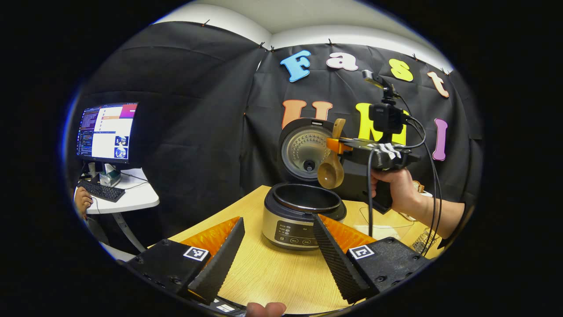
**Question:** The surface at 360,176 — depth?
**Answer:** 64.2cm

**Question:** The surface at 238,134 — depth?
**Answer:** 86.0cm

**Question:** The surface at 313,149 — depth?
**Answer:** 41.8cm

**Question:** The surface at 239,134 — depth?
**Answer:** 86.3cm

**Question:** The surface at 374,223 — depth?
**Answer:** 40.9cm

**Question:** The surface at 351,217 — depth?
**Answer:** 48.9cm

